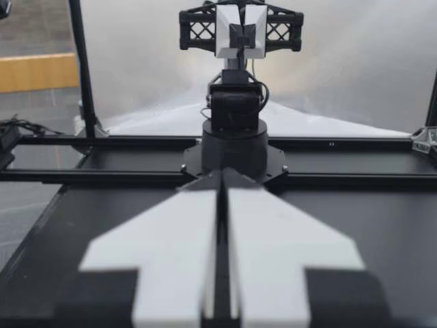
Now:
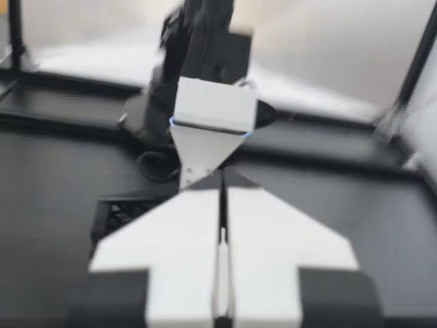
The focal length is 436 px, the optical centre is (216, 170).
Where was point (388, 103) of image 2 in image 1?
[422, 119]
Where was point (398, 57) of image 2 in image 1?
[422, 76]
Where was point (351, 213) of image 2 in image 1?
[394, 222]
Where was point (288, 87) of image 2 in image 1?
[326, 119]
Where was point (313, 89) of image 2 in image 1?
[349, 116]
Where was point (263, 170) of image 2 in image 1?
[309, 194]
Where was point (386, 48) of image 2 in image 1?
[410, 71]
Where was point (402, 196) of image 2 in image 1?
out of view
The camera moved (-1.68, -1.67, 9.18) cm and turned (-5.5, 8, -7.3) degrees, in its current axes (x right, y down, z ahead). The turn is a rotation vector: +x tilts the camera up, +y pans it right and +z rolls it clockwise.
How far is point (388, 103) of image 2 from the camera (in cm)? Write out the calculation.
Match in image 1: (422, 119)
Lens distortion: small
Without the rotation = (422, 119) rotated by (5.5, -8, 7.3) degrees = (361, 102)
Disparity in x = 361 - 388 = -27 px
Pixels from centre = 361 - 216 = 145 px
Depth = (focal length * move right - pixels from centre * move ahead) / disparity = (436 * (-1.68) - 145 * 9.18) / (-27) = (-732.48 - 1331.1) / (-27) = -2063.58 / (-27) = 76.4 cm
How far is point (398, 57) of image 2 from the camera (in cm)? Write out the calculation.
Match in image 1: (422, 76)
Lens distortion: small
Without the rotation = (422, 76) rotated by (5.5, -8, 7.3) degrees = (368, 60)
Disparity in x = 368 - 398 = -30 px
Pixels from centre = 368 - 216 = 152 px
Depth = (focal length * move right - pixels from centre * move ahead) / disparity = (436 * (-1.68) - 152 * 9.18) / (-30) = (-732.48 - 1395.36) / (-30) = -2127.84 / (-30) = 70.9 cm
